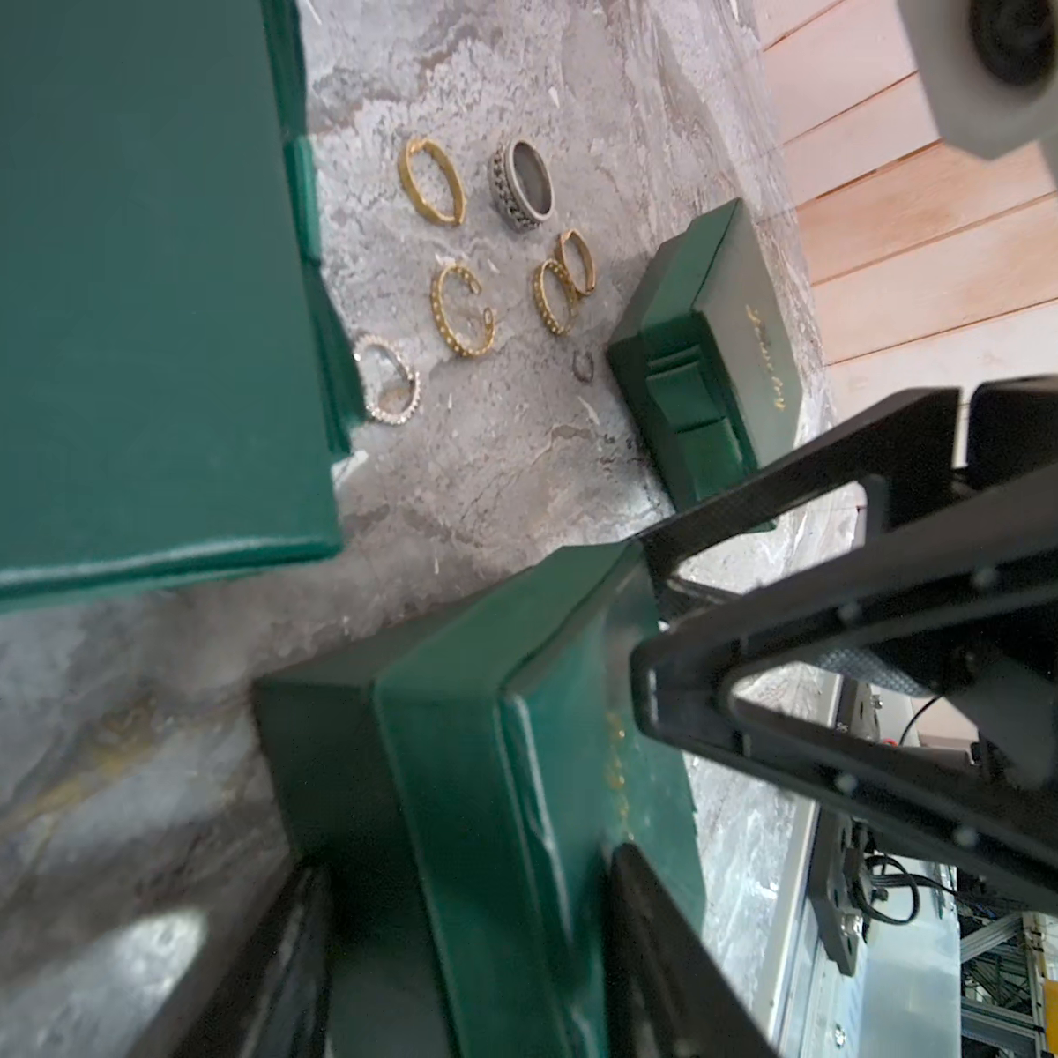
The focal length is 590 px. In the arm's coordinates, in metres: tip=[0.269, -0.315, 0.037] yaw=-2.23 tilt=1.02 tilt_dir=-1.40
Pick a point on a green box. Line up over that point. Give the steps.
Green box: at (467, 717)
Where the gripper would land: (376, 849)
Offset right in the image ≈ -0.023 m (as if seen from straight overhead; perspective puts the point's pixel right of the landing spot)
Offset up in the image ≈ 0.024 m
Image right, in the arm's axes = (cos(yaw), sin(yaw)) = (cos(-2.23), sin(-2.23)) = (-0.612, -0.790)
Image up, in the arm's axes = (-sin(yaw), cos(yaw)) = (0.790, -0.612)
Move = offset right * image right + offset up * image up = -0.023 * (-0.612, -0.790) + 0.024 * (0.790, -0.612) = (0.033, 0.003) m
Target = tip + move = (0.269, -0.315) + (0.033, 0.003) = (0.302, -0.312) m
Length of the move = sqrt(0.033^2 + 0.003^2) = 0.033 m
Already lined up (within 0.02 m)? 0.033 >= 0.02, so no
